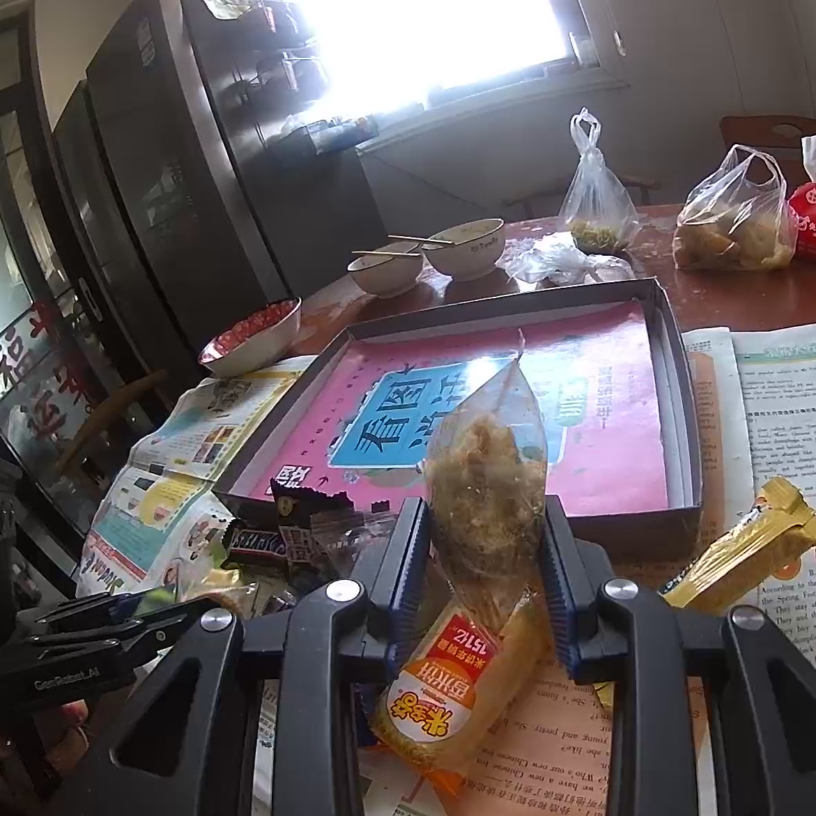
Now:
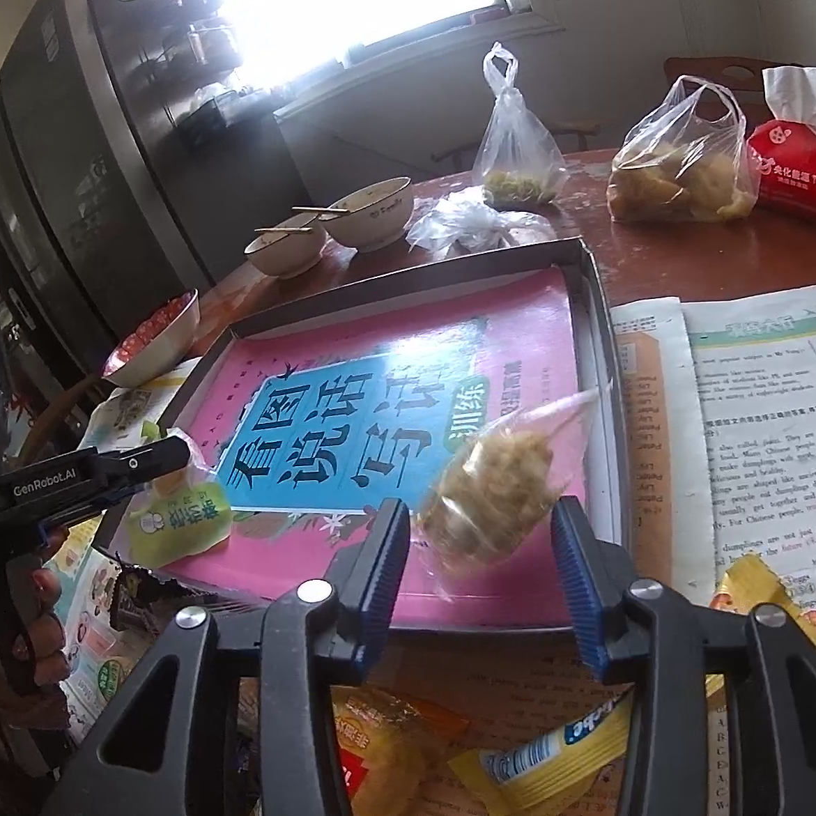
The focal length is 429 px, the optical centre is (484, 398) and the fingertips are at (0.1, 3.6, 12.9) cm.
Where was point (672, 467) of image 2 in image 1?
[723, 441]
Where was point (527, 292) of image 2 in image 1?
[613, 318]
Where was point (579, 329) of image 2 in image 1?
[654, 348]
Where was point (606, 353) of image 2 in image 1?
[677, 361]
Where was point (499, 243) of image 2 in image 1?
[586, 280]
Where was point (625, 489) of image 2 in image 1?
[696, 456]
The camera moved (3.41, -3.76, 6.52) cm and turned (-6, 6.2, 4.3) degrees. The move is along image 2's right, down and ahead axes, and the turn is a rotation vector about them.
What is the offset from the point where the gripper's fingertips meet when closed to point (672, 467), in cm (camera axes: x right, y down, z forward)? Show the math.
Match in image 1: (723, 441)
Lens distortion: significant, but it mostly cancels in the depth
With the camera's turn undone = (723, 441) rotated by (6, -6.2, -4.3) degrees = (666, 380)
Parallax in y = 380 - 467 = -87 px
Pixels from centre = 380 - 398 = -18 px
Depth = (focal length · move down - pixels from centre · move ahead) / parallax = (429 · (-3.76) - (-18) · 6.52) / (-87) = (-1613.04 - (-117.36)) / (-87) = -1495.68 / (-87) = 17.2 cm
Right of the camera ≈ 8.2 cm
Down from the camera ≈ 3.0 cm
Offset = (right, down, depth) - fingertips = (8.2, 3.0, 17.2) - (0.1, 3.6, 12.9) = (8.1, -0.6, 4.3) cm
Would closing now pinch that exact spot? no
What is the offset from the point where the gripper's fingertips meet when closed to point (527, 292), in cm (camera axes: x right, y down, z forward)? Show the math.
Match in image 1: (613, 318)
Lens distortion: too large to triangulate
Depth by eye ≈ 26.2 cm
Right of the camera = (x - centre x) · depth / focal length = (527 - 484) · 26.2 / 429 = 2.6 cm
Down from the camera = (y - centre y) · depth / focal length = (292 - 398) · 26.2 / 429 = -6.5 cm
Offset = (right, down, depth) - fingertips = (2.6, -6.5, 26.2) - (0.1, 3.6, 12.9) = (2.5, -10.1, 13.3) cm
Would closing now pinch that exact spot? no
